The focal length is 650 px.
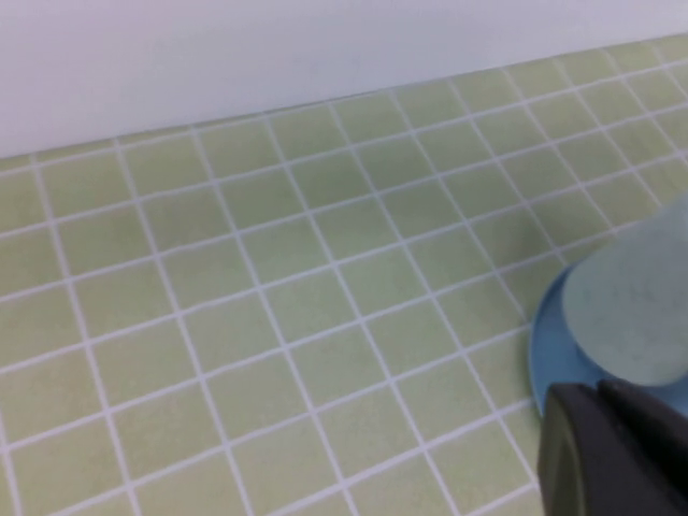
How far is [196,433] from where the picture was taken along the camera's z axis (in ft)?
1.196

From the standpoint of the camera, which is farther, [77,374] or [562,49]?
[562,49]

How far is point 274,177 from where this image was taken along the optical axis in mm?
468

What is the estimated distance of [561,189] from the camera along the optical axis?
1.611 feet

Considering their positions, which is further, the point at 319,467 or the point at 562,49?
the point at 562,49

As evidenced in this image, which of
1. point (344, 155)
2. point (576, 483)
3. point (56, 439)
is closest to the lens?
point (576, 483)

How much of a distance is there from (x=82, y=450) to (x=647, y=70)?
1.785 feet

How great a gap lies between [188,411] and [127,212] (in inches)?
5.93

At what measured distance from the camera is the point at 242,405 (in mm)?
377

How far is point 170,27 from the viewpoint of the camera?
392mm

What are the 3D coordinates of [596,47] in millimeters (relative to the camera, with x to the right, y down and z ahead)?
(221, -192, 580)

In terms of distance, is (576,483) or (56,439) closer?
(576,483)

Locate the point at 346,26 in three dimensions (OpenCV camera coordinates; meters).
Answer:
(0.001, -0.162, 0.443)

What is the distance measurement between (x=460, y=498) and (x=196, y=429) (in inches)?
5.93

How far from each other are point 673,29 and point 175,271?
492 mm

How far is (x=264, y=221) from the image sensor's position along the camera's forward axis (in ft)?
1.465

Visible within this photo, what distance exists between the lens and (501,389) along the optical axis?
15.49 inches

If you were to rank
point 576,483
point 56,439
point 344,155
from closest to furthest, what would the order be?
1. point 576,483
2. point 56,439
3. point 344,155

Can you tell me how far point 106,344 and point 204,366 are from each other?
59mm

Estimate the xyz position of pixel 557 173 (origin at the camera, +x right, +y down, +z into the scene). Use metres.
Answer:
(0.162, -0.070, 0.500)

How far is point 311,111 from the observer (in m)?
0.504

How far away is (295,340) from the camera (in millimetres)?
401
